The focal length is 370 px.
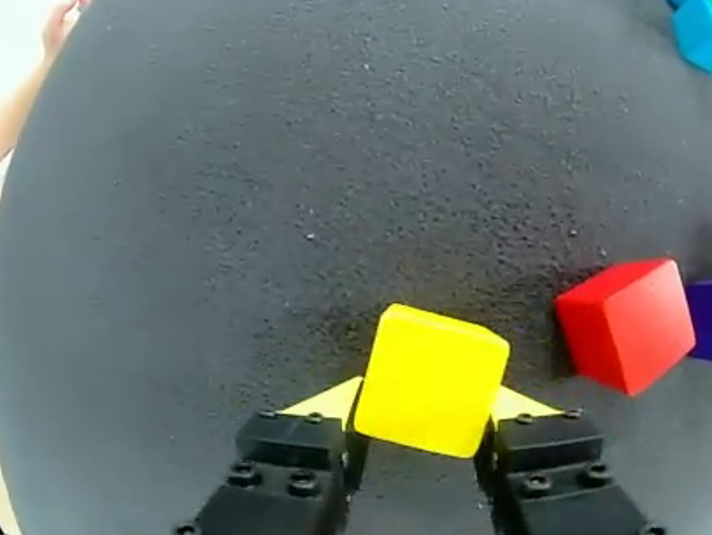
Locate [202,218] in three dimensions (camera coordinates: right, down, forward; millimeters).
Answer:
(-51, -15, 113)

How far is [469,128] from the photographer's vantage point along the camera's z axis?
0.109m

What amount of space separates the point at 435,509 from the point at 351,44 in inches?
6.36

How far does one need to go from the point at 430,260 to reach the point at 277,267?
46 mm

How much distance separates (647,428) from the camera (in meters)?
0.098

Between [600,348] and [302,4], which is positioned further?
[302,4]

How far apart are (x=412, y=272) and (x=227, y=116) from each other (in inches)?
3.21

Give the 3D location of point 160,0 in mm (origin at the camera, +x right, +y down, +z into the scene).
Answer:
(-99, -119, 121)

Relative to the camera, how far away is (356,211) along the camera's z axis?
0.359ft

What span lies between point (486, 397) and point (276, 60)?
0.124 meters

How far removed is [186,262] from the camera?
113 mm

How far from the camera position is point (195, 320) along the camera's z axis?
0.111 metres

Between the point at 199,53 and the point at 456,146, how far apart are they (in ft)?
0.345

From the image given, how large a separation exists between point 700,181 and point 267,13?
0.193 metres

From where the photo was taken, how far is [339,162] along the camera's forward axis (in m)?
0.111

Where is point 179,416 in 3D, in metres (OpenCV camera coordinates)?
(-0.062, 0.051, 0.110)

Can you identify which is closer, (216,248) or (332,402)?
(332,402)

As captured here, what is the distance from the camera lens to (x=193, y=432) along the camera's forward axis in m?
0.109

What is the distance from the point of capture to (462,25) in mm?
111

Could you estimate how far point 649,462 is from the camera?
0.318 ft

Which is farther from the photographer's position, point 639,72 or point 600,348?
point 639,72
